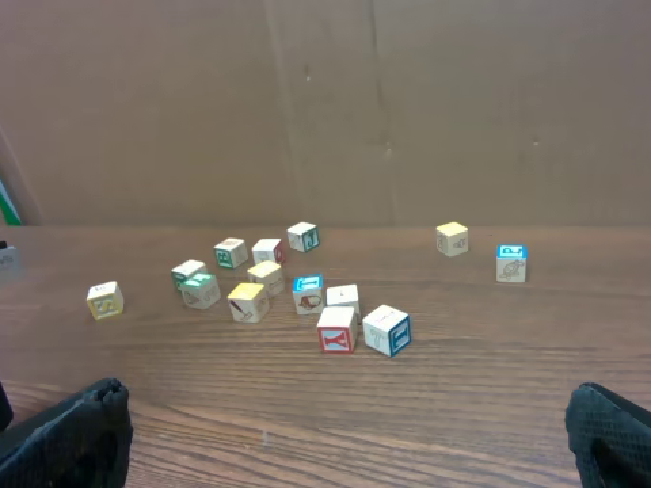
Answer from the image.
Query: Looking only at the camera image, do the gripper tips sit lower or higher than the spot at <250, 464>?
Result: higher
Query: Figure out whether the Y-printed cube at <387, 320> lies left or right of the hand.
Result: right
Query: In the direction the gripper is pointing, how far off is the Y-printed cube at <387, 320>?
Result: 9.9 inches
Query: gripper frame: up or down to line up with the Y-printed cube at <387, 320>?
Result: down
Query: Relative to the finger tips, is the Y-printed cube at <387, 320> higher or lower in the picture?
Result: higher
